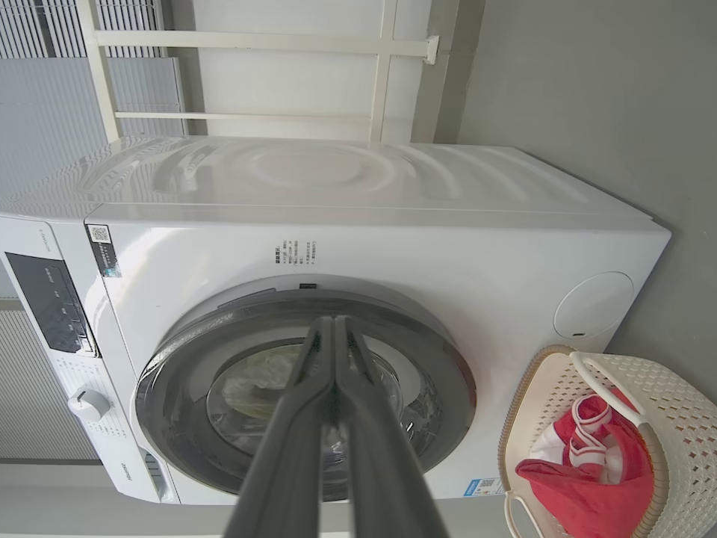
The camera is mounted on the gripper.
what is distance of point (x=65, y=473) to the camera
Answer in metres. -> 1.544 metres
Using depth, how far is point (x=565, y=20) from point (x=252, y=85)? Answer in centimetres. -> 74.4 centimetres
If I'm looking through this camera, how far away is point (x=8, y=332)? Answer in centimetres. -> 123.3 centimetres
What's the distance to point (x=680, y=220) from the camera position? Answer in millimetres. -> 435 millimetres
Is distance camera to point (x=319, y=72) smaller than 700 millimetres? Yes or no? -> no
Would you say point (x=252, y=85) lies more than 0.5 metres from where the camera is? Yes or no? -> yes
